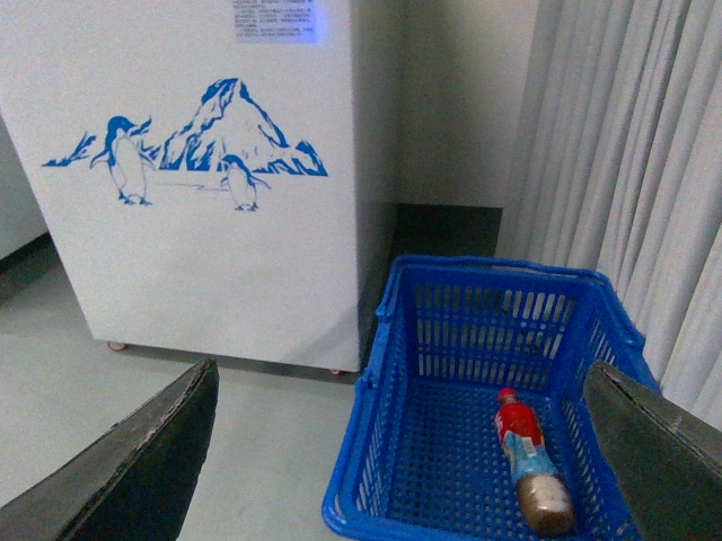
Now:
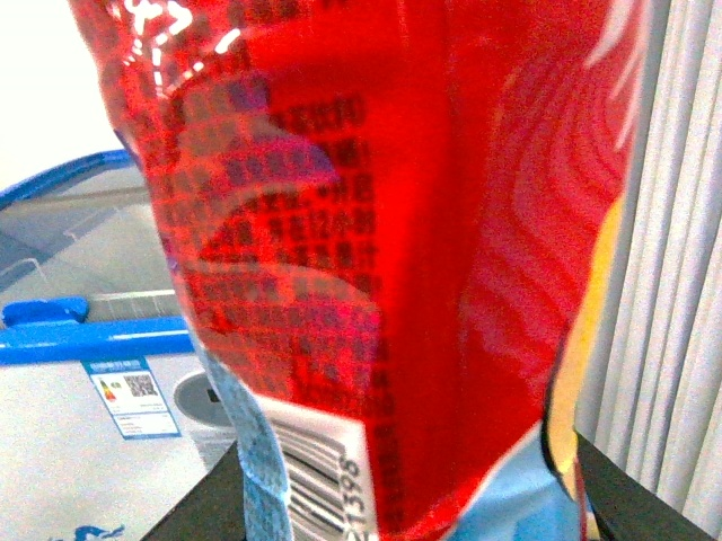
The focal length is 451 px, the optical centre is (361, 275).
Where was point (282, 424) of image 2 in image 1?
moved
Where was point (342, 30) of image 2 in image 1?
out of view
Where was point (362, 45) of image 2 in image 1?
out of view
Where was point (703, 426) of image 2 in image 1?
out of view
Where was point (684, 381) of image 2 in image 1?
out of view
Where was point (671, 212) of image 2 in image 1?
out of view
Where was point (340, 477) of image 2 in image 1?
out of view
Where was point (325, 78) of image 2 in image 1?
out of view
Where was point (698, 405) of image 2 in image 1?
out of view
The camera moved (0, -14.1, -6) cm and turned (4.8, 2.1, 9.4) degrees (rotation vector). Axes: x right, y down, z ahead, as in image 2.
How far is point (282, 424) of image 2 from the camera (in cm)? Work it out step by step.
In image 1: it moved, so can't triangulate
Estimated depth ≈ 6.4 cm
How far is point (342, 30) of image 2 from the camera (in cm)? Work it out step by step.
In image 1: out of view, so can't triangulate
Estimated depth ≈ 5.2 cm
